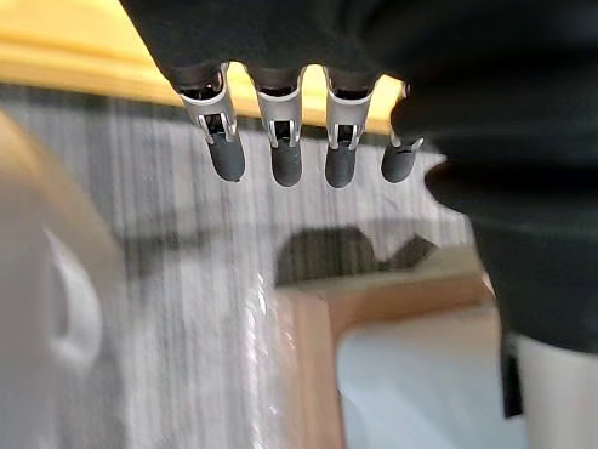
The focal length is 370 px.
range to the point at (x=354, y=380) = 0.392 m
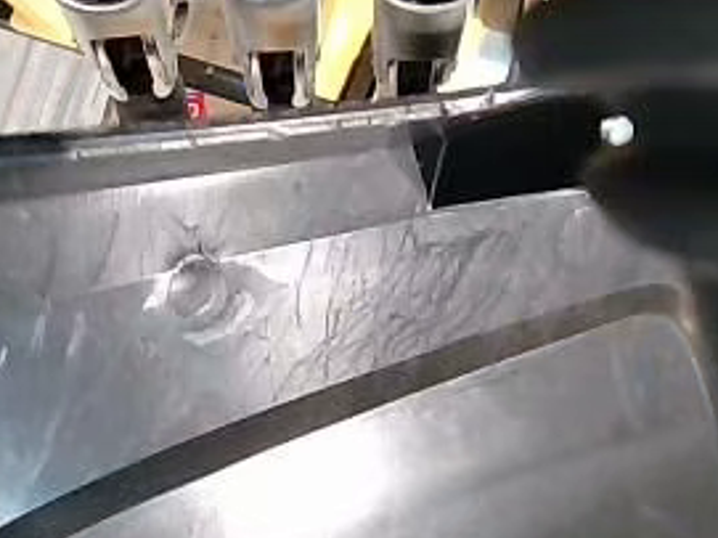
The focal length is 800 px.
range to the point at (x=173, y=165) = 0.122 m
